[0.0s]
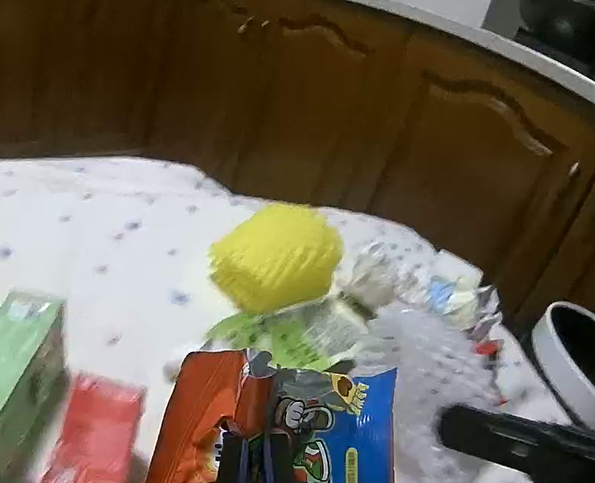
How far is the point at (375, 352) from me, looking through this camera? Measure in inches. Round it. 8 inches
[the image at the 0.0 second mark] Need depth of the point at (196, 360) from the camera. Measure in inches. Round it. 6 inches
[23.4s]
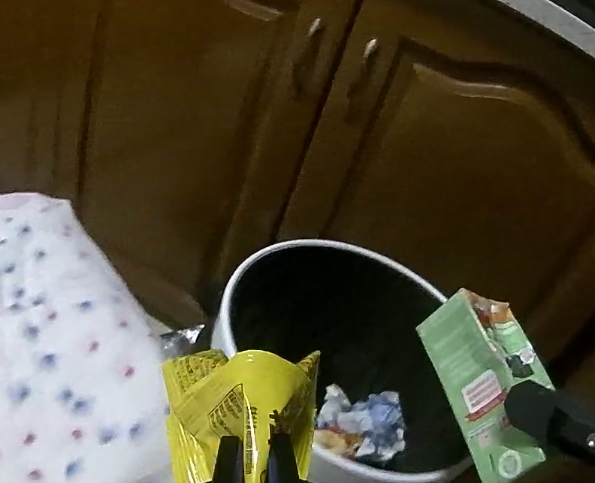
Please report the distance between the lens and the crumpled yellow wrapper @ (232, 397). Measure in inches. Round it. 5 inches
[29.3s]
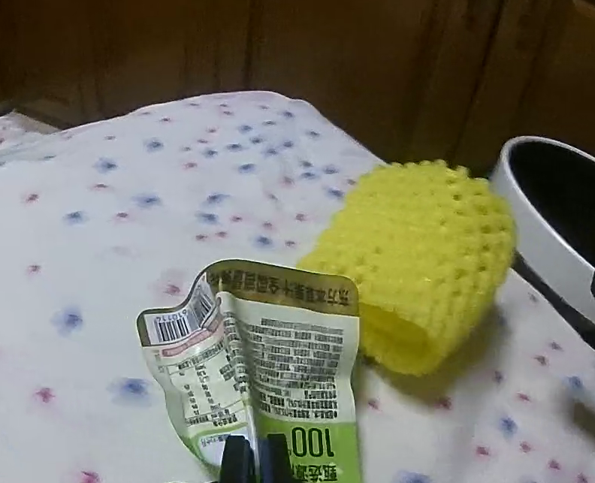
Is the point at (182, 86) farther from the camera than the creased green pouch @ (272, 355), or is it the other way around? the point at (182, 86)
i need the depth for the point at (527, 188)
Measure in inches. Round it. 15 inches
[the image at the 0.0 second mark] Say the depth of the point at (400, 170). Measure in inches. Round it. 38 inches
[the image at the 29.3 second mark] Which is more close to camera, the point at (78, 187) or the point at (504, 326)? the point at (504, 326)
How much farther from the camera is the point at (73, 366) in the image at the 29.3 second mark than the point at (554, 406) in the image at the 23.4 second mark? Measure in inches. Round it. 1 inch
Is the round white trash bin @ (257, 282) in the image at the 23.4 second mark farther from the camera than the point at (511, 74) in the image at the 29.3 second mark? no
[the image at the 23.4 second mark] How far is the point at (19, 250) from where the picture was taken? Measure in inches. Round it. 11 inches
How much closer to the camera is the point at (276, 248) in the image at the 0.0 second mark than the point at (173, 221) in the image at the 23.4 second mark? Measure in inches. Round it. 18 inches
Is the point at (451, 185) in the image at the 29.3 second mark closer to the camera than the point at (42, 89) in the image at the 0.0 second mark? yes
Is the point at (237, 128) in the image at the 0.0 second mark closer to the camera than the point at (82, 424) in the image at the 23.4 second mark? no
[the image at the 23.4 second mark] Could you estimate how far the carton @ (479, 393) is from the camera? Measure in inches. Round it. 7 inches
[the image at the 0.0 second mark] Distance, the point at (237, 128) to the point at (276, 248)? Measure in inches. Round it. 42 inches
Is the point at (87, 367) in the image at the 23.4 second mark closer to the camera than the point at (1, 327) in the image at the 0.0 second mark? no
